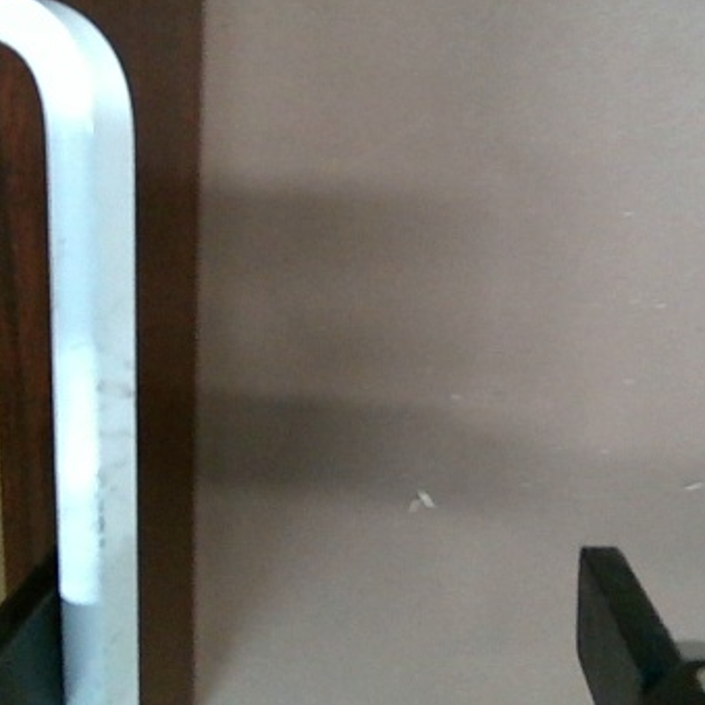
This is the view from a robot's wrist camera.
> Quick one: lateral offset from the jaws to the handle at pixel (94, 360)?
Left: 1.4in.
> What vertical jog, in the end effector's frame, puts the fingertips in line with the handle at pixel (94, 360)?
Up: 2.1in.
